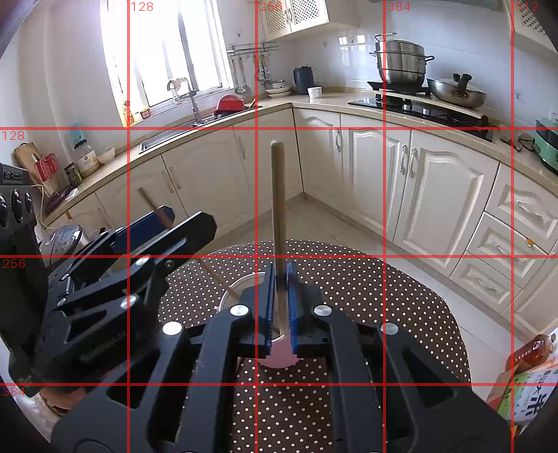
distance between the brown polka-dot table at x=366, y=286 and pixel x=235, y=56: 196.4cm.
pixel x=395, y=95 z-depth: 81.3cm.
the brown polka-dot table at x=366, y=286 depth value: 30.8cm.
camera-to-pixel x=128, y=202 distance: 98.3cm.
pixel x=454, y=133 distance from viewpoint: 57.7cm.
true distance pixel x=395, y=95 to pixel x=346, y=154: 47.6cm.
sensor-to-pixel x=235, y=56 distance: 147.1cm.
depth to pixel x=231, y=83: 156.6cm.
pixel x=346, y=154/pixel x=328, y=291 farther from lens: Pixel x=346, y=154.
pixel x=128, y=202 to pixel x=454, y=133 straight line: 158.0cm.
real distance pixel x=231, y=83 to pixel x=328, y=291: 184.0cm.
